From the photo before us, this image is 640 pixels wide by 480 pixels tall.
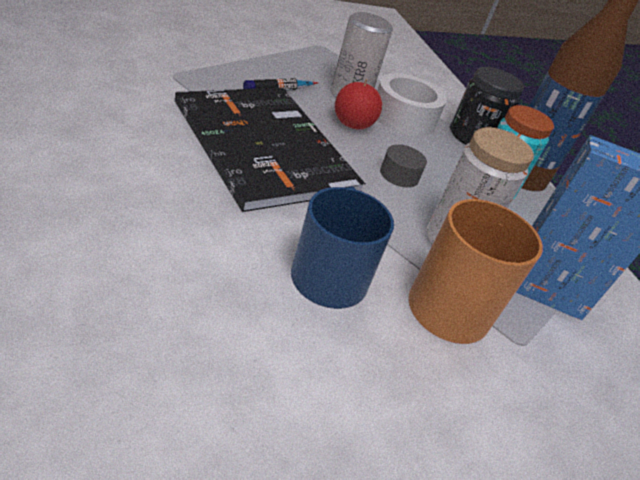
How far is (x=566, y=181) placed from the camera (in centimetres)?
51.9

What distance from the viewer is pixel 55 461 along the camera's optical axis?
0.36 meters

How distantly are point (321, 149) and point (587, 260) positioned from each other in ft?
1.10

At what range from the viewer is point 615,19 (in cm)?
62.9

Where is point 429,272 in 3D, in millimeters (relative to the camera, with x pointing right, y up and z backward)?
(102, -30, -505)

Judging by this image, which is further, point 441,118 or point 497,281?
point 441,118

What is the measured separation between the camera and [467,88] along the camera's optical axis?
2.611 ft

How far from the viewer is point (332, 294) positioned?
19.95 inches

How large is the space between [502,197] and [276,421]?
12.42 inches

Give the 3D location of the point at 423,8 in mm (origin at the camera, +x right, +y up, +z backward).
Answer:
(636, 1423, -3321)

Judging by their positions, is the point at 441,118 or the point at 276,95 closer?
the point at 276,95

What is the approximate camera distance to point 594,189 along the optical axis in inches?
19.60

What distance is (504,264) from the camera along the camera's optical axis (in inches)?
17.68

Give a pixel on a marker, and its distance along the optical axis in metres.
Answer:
[278,83], 0.802 metres

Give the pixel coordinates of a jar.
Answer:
[485,102]

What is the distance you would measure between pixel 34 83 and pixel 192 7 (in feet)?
1.30

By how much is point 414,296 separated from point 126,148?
37.3cm

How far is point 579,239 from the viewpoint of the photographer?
531mm

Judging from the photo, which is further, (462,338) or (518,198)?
(518,198)
